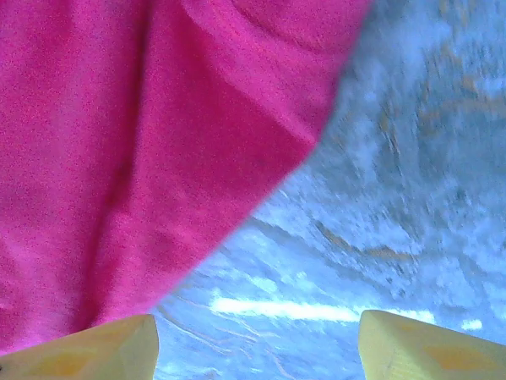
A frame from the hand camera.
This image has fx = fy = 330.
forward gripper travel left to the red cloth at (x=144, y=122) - 0.069m
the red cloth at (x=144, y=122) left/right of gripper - Left
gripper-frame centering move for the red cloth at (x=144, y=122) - Left by 0.047m, then up by 0.044m
